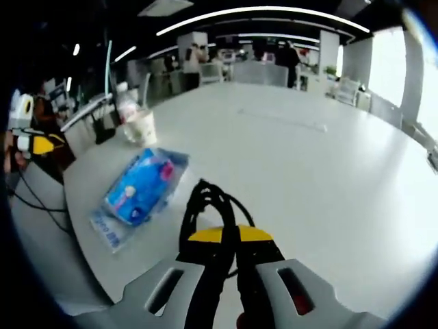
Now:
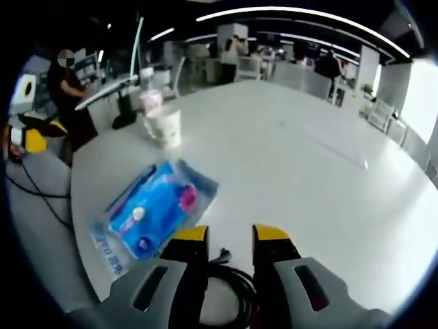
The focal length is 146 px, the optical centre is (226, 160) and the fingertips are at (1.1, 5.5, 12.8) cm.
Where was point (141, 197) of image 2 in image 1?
[130, 178]
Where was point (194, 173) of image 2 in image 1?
[170, 152]
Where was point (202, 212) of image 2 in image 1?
[179, 178]
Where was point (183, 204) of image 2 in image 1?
[163, 176]
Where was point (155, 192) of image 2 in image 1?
[141, 172]
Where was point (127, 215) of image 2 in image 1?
[120, 192]
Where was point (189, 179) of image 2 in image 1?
[166, 157]
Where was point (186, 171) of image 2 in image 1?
[163, 153]
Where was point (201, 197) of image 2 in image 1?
[177, 168]
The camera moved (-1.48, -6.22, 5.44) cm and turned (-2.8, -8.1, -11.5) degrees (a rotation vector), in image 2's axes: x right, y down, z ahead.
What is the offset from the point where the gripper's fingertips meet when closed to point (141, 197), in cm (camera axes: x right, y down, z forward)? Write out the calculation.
Match in image 1: (130, 178)
Lens distortion: too large to triangulate
Depth by eye ~ 17.0 cm
Right of the camera ~ -11.6 cm
Down from the camera ~ 5.0 cm
Offset = (right, down, depth) - fingertips = (-11.6, 5.0, 17.0) - (1.1, 5.5, 12.8) = (-12.7, -0.5, 4.2) cm
If I closed now, would that point be between the fingertips? no
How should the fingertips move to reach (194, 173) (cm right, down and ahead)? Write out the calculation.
Match in image 1: (170, 152)
Lens distortion: small
Corrected for the turn = (170, 152) rotated by (2.8, 8.1, 11.5) degrees = (196, 137)
Shift in y = 137 - 173 = -36 px
Pixels from centre = 137 - 160 = -23 px
Depth = (focal length * move down - pixels from centre * move ahead) / shift = (146 * (-6.22) - (-23) * 5.44) / (-36) = (-908.12 - (-125.12)) / (-36) = -783 / (-36) = 21.8 cm
Right of the camera = (x - centre x) * depth / focal length = (194 - 226) * 21.8 / 146 = -4.8 cm
Down from the camera = (y - centre y) * depth / focal length = (173 - 160) * 21.8 / 146 = 1.9 cm
Offset = (right, down, depth) - fingertips = (-4.8, 1.9, 21.8) - (1.1, 5.5, 12.8) = (-5.9, -3.6, 9.0) cm
If I closed now, would that point be between the fingertips? no
